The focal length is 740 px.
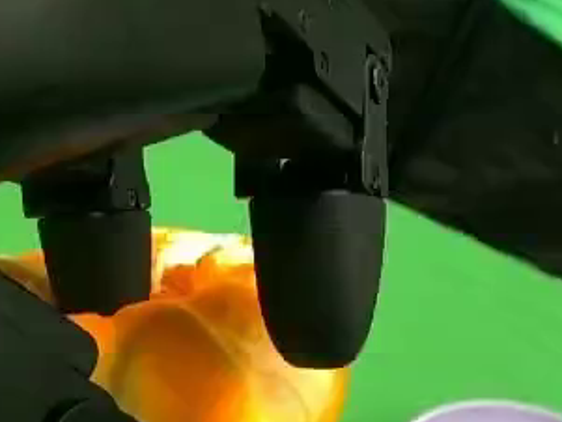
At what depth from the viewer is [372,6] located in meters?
0.912

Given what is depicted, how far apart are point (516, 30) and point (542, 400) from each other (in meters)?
0.604

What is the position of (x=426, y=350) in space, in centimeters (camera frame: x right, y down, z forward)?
(8.0, 7.7, 39.9)

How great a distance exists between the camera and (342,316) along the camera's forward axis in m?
0.140

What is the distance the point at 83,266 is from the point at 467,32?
31.16 inches

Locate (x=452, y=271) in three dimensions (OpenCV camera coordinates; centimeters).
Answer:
(11.4, 4.1, 49.0)

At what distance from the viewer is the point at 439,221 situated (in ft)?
3.260

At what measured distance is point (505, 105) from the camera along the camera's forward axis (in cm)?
92.4

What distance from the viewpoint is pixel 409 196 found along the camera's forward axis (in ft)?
3.262

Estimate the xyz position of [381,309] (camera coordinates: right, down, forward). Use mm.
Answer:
(58, 57, 421)

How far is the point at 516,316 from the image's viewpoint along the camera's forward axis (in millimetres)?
464

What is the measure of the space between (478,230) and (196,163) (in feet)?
1.909

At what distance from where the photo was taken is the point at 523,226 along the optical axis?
0.969 metres

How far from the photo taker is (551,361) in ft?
1.415

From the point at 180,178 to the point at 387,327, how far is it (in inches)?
6.54

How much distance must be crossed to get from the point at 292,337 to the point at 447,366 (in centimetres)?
27.2

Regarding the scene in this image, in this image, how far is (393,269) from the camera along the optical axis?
462mm

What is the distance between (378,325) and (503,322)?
9.8 centimetres
